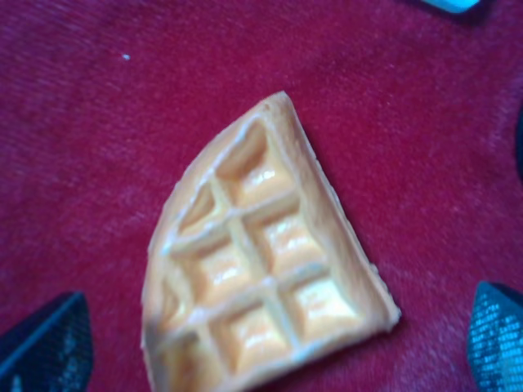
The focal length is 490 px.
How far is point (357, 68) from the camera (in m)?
0.172
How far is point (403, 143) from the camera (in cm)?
17.2
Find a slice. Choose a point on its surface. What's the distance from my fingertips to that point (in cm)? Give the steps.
Where the fingertips would meet: pixel (279, 325), depth ≈ 12.0 cm
Slice: pixel (257, 255), depth ≈ 15.1 cm
Forward = object depth - fingertip depth = 15.1 - 12.0 = 3.1 cm
Right of the fingertips ≈ -0.6 cm
Down from the fingertips ≈ -1.3 cm
Total distance = √(forward² + right² + down²) = √(3.1² + (-0.6)² + (-1.3)²) = 3.4 cm
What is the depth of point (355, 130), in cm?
17.3
